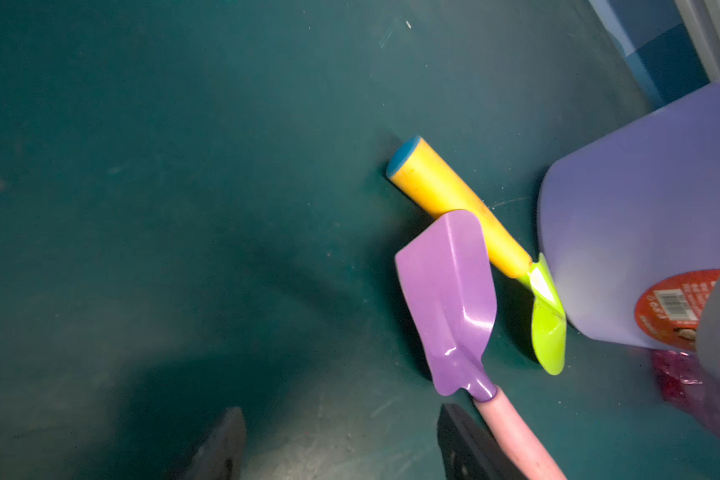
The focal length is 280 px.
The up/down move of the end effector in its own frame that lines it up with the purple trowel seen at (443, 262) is 0.7 inches up.
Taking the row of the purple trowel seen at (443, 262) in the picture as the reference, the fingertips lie below it.
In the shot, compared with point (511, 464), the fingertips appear higher.
